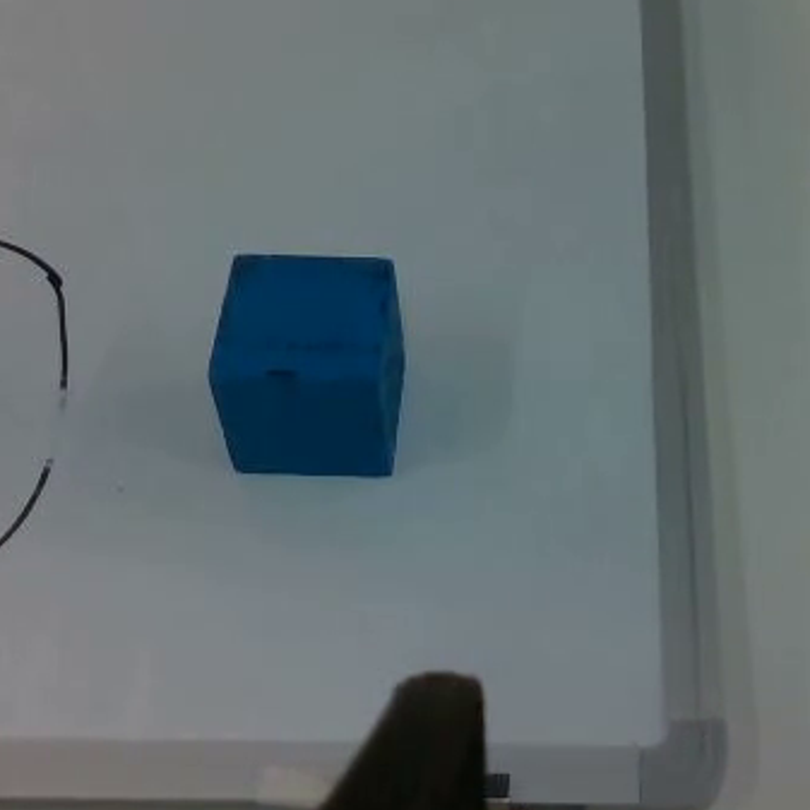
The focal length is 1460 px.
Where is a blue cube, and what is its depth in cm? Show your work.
Location: (306, 366)
Endpoints: (306, 258), (306, 474)
Span in pixels = 474 − 258 = 216 px
Real span ≈ 6.7 cm
Depth = focal length × real span ÷ span in pixels = 1460 × 6.7 ÷ 216 = 45.3 cm
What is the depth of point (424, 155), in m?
0.554
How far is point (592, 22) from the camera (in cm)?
60.5
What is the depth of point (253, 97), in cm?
57.6
